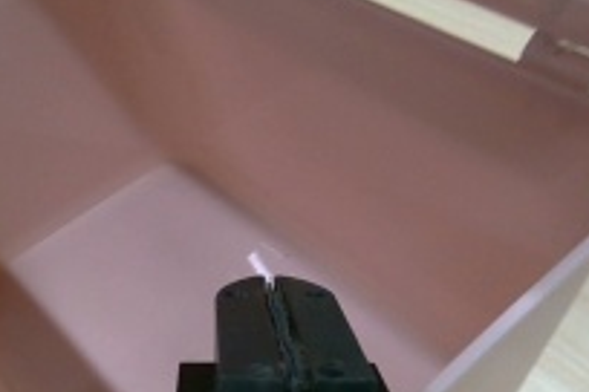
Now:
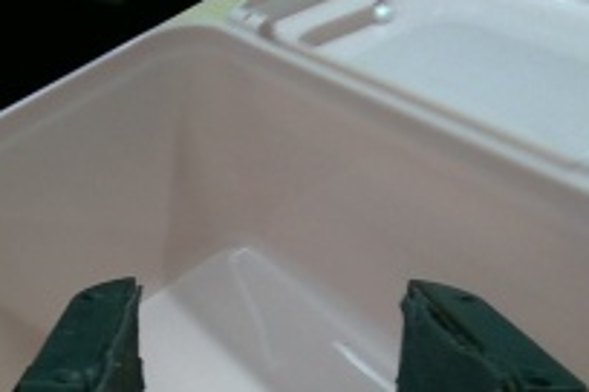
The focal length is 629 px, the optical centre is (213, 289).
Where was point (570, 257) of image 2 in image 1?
[513, 148]
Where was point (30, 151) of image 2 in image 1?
out of view
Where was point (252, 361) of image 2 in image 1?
[192, 275]
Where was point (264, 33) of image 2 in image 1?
out of view
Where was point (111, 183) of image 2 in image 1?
[46, 85]
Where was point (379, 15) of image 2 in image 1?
out of view
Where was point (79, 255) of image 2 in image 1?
[12, 163]
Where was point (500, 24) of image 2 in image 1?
out of view
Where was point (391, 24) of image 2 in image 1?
out of view
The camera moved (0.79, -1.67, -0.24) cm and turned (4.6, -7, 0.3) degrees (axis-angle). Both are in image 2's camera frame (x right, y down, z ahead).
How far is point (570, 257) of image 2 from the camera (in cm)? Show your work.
Same point in image 1: (513, 148)
Lens distortion: small
Corrected for the turn = (513, 148) rotated by (-4.6, 7, -0.3) degrees = (607, 191)
Shift in y = 191 - 257 = -66 px
Pixels from centre = 191 - 289 = -98 px
Depth = (focal length · move down - pixels from centre · move ahead) / shift = (629 · (-1.67) - (-98) · (-0.24)) / (-66) = (-1050.43 - 23.52) / (-66) = -1073.95 / (-66) = 16.3 cm
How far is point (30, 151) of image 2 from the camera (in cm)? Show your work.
Same point in image 1: out of view, so can't triangulate
Estimated depth ≈ 24.7 cm
